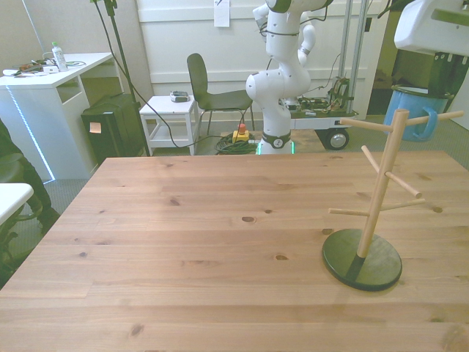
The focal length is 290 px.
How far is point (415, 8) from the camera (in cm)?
43.4
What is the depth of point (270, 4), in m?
0.82
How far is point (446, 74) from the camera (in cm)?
46.5
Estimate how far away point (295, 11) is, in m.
0.84
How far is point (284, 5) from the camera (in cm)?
79.9
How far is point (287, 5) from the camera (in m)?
0.80
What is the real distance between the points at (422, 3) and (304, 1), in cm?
45.7
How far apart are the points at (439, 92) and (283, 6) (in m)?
0.51
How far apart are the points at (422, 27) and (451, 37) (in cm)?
5.1
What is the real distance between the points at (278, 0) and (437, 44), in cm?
48.2
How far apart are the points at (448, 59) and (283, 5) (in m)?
0.49
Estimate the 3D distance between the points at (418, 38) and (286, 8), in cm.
47.2
